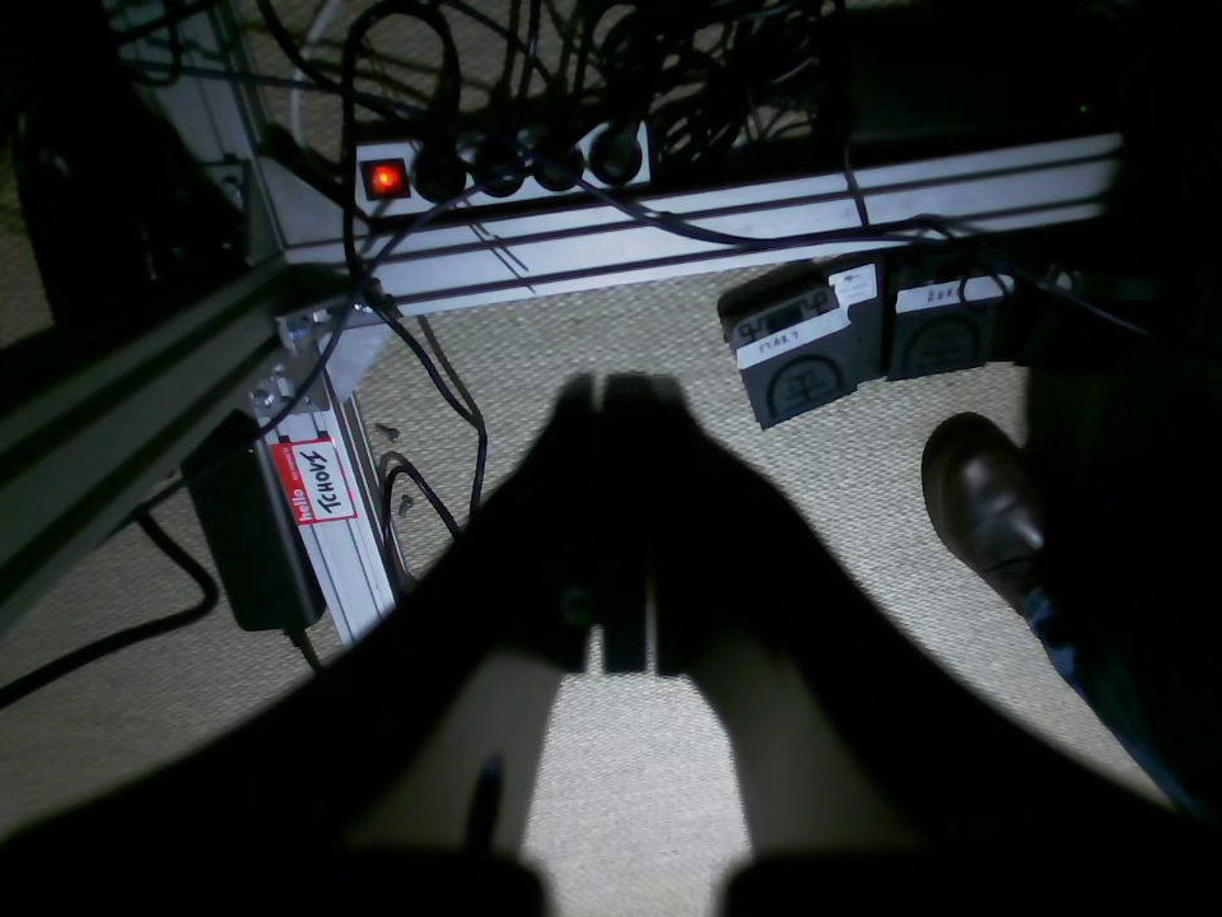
<question>Measure longest side of the brown shoe. Answer in a sentence.</question>
<answer>Physically, the brown shoe is about 8.4 inches in length.</answer>
<question>Can you measure the brown shoe at pixel <979, 492> to the power strip at pixel <386, 161>? Answer in a sentence.</question>
<answer>The estimated distance from the power strip at pixel <386, 161> to the brown shoe at pixel <979, 492> is 24.0 inches.</answer>
<question>What's the distance to the power strip from the camera position? Answer in a sentence.</question>
<answer>The power strip lies at roughly 18.8 inches from the camera.</answer>
<question>Find the depth of the brown shoe. Answer in a sentence.</question>
<answer>The brown shoe lies at roughly 27.6 inches from the camera.</answer>
